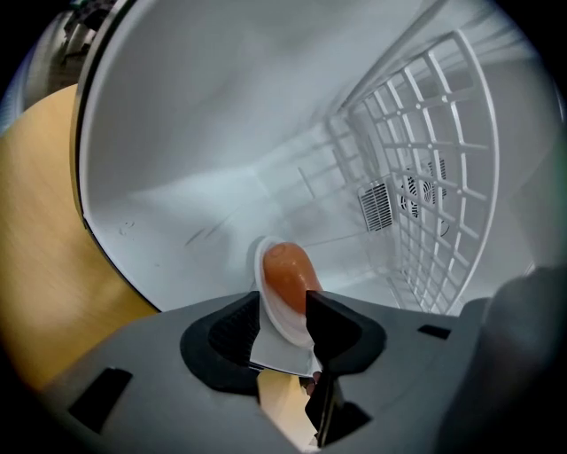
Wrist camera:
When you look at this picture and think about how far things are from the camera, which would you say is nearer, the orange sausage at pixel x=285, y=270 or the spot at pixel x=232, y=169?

the orange sausage at pixel x=285, y=270

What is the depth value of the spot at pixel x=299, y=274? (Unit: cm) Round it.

~12 cm

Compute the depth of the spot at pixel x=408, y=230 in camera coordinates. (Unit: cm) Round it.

~22 cm

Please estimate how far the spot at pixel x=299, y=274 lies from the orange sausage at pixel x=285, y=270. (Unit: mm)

~13 mm

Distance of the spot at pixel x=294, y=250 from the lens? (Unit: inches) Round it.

~5 in

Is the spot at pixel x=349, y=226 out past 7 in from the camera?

yes

